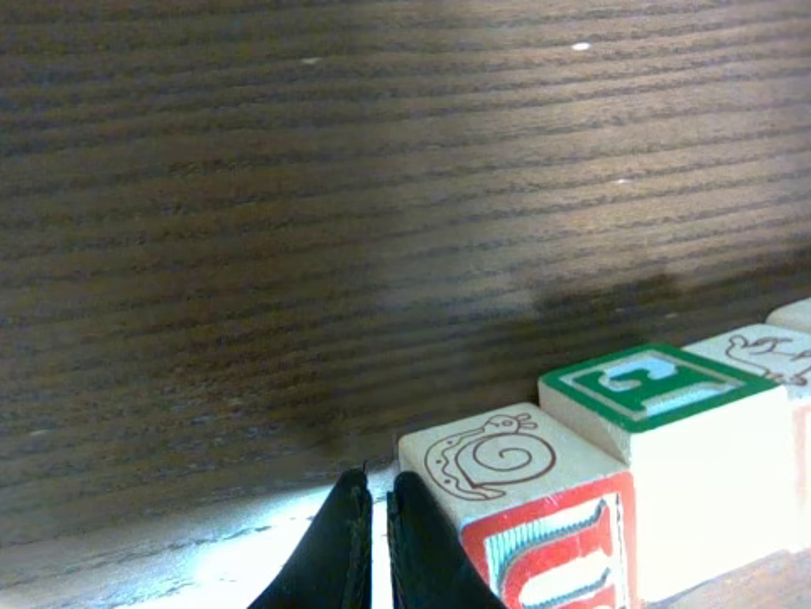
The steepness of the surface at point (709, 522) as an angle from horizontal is 4 deg.
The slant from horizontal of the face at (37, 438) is 0 deg.
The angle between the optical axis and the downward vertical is 21 deg.
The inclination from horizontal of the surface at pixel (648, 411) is 85 deg.
